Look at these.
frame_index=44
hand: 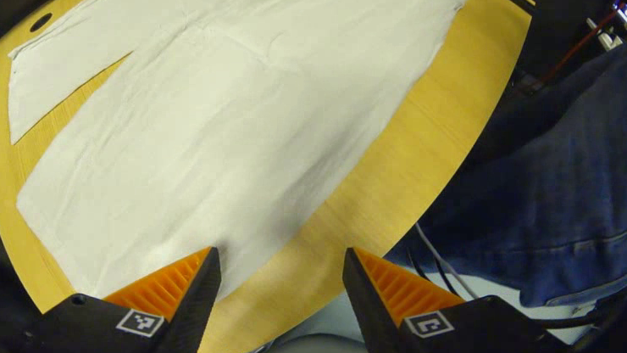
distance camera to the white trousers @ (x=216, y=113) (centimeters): 19
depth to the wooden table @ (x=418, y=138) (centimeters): 21
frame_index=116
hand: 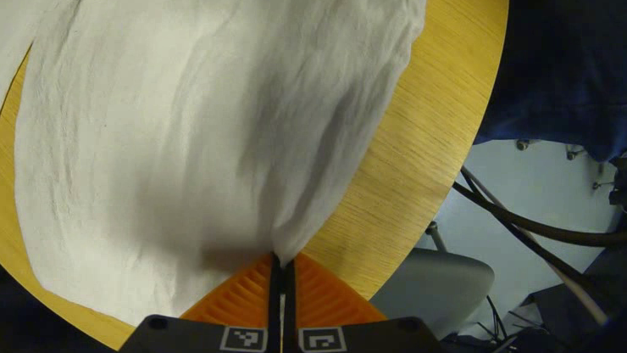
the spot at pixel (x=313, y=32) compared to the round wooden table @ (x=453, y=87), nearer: spot at pixel (x=313, y=32)
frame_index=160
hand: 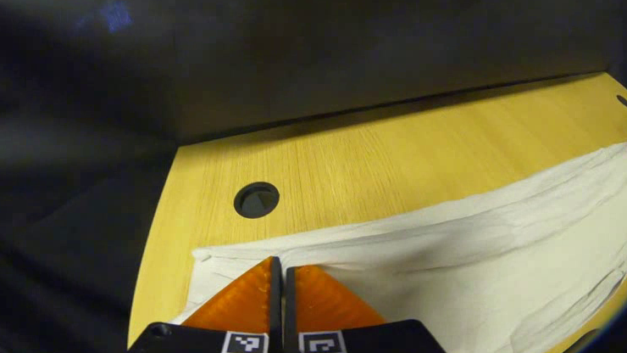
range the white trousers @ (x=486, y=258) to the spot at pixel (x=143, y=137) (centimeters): 42
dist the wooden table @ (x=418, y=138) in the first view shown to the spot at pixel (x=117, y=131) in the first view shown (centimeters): 25
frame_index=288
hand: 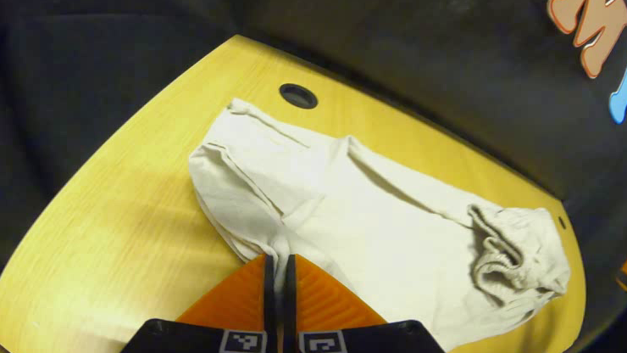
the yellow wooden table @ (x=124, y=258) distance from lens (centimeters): 12
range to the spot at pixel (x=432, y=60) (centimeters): 35
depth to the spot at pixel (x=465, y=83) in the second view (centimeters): 14
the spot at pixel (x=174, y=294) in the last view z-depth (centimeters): 12
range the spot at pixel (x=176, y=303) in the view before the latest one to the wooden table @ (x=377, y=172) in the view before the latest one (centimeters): 27
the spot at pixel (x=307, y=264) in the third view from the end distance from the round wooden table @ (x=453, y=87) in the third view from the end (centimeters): 14
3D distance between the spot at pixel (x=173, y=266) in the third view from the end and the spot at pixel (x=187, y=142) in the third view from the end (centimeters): 9
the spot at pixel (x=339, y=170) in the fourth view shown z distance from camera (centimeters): 24
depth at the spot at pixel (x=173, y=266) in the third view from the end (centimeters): 15
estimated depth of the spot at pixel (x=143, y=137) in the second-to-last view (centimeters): 31
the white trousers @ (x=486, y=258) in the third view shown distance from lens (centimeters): 19
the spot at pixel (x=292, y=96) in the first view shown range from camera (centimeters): 20
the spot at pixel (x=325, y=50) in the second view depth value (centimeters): 12
